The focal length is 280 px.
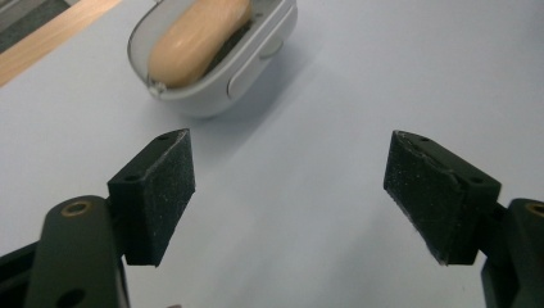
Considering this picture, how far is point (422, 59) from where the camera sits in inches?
9.31

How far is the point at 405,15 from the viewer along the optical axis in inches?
10.00

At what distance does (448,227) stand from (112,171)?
0.22m

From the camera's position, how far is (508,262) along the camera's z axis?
0.215 ft

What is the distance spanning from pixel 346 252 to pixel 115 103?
0.718ft

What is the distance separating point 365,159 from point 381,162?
11 millimetres

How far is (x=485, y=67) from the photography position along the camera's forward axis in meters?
0.23

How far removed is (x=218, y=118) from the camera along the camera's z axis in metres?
0.22

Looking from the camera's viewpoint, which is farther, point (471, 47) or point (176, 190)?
point (471, 47)

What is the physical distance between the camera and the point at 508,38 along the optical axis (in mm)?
242

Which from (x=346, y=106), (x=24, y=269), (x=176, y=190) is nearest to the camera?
(x=24, y=269)

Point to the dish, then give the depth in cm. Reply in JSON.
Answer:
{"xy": [257, 63], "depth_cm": 18.6}

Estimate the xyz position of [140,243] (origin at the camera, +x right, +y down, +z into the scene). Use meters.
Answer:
(-0.036, 0.025, 0.076)

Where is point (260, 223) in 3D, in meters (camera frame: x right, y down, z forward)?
(-0.008, 0.049, 0.195)

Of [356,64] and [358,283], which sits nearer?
[358,283]

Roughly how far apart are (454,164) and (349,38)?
0.20 m

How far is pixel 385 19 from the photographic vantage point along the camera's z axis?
0.830 ft

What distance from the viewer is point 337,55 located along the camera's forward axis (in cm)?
24.1
